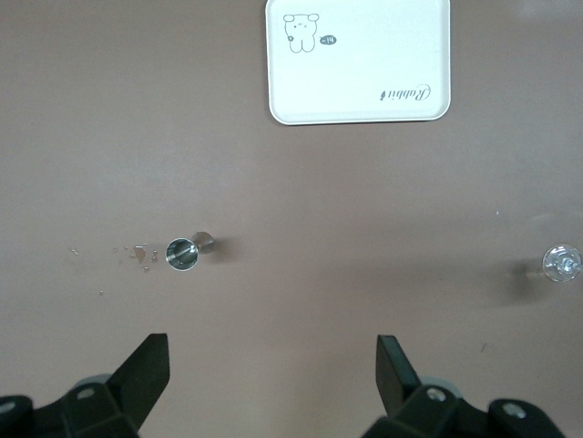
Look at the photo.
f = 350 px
Query: How far ahead of the fingertips is the small shiny metal jigger, measured along the gripper's pointing direction? Measure in millimetres.
Result: 351
Query: sideways move needed to align with the small shiny metal jigger? Measure in millimetres. Use signs: + is right.
Result: -151
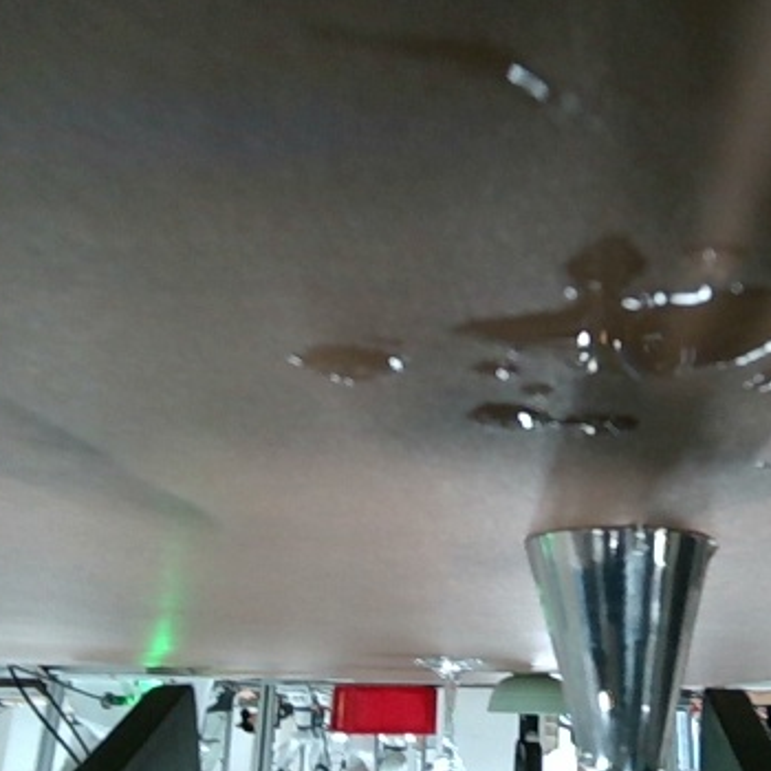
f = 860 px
Query: How far ahead of the fingertips is the shiny cone at (617, 626), measured along the gripper's pointing direction? Measure in millimetres.
Result: 7
Query: sideways move needed to align with the shiny cone at (617, 626)? Measure in millimetres. Count right as positive.
Result: 33
